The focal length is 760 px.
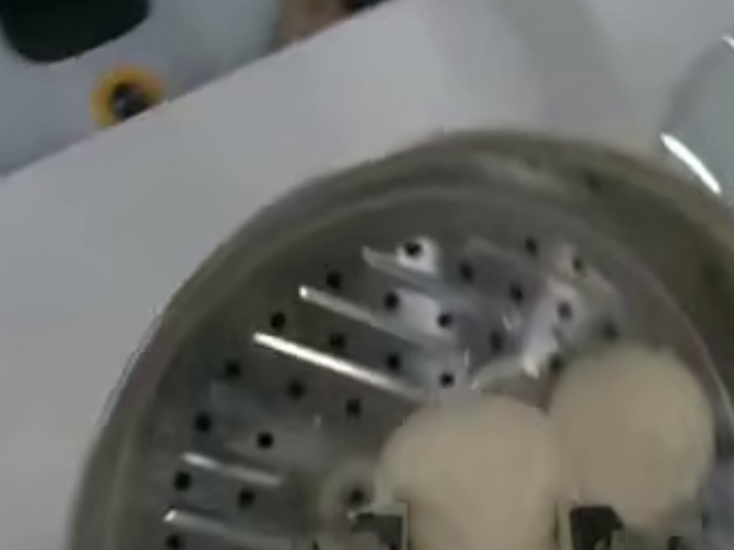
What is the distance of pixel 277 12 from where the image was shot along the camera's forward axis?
1076 millimetres

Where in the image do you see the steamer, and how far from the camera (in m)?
(238, 463), 0.294 m

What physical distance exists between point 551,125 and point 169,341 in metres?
0.353

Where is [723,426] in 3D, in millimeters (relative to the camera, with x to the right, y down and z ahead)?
(168, 71, 335)

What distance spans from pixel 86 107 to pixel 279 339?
0.750 meters

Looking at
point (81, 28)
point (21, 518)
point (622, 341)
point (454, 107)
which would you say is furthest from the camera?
point (81, 28)

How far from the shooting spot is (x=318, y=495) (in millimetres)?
299

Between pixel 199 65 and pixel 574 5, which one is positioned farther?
pixel 199 65

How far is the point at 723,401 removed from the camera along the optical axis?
333 millimetres

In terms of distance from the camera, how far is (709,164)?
53.0 cm

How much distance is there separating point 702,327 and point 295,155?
25.6cm

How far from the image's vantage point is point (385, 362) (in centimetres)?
31.3

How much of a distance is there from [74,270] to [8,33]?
610 millimetres

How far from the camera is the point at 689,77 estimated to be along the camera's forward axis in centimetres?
53.6

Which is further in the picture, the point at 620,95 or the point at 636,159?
the point at 620,95

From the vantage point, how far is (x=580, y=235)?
336 millimetres

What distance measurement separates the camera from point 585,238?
13.22 inches

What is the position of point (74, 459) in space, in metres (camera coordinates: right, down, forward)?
(-0.156, 0.100, 0.419)
